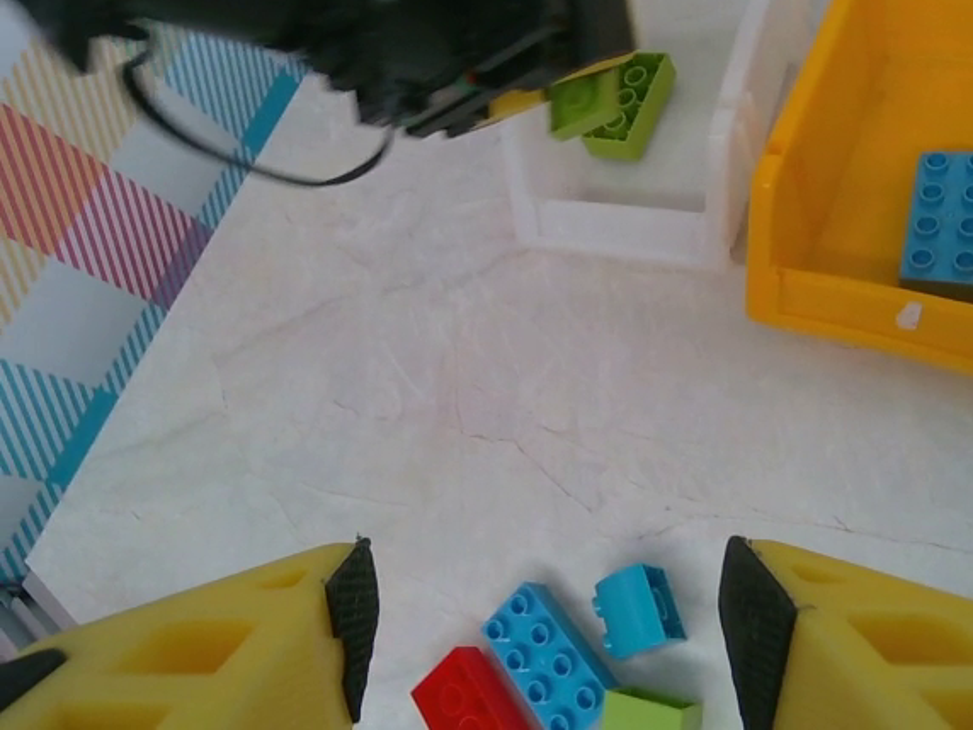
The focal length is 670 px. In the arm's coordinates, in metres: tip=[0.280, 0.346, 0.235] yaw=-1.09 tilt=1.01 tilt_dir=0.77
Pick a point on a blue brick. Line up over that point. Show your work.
Blue brick: at (546, 657)
Going straight down, the gripper lands at: (779, 639)
Error right in the image ≈ -0.096 m
Error up in the image ≈ -0.004 m
Image right, in the arm's axes = (cos(yaw), sin(yaw)) = (cos(-1.09), sin(-1.09)) = (0.462, -0.887)
Image up, in the arm's axes = (-sin(yaw), cos(yaw)) = (0.887, 0.462)
Move = error right × image right + error up × image up = -0.096 × (0.462, -0.887) + (-0.004) × (0.887, 0.462) = (-0.048, 0.083) m
New position = tip + move = (0.280, 0.346) + (-0.048, 0.083) = (0.232, 0.429) m
Distance to move = √((-0.048)² + 0.083²) = 0.096 m
Already lined up (within 0.02 m)? 0.096 ≥ 0.02, so no
